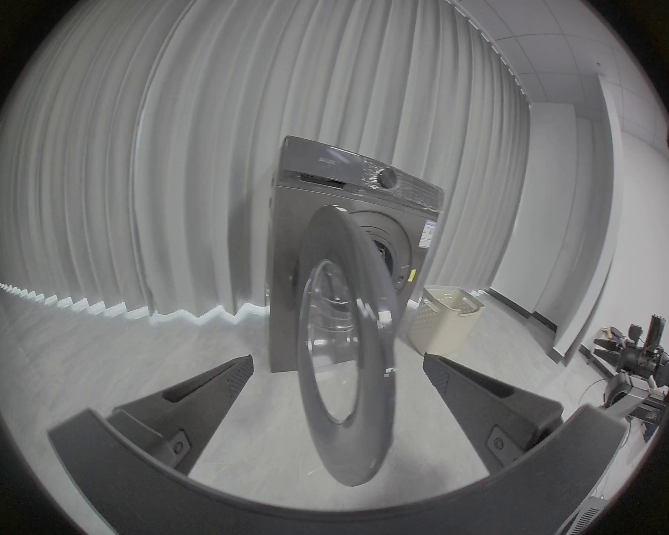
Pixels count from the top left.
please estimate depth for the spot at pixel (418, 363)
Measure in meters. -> 0.865
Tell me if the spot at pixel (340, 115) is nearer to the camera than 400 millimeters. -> No.
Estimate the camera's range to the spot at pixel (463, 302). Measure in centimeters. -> 102.4
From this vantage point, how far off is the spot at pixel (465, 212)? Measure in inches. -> 49.8
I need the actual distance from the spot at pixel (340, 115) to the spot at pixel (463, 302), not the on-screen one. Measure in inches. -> 52.2
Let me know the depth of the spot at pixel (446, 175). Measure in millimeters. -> 1060
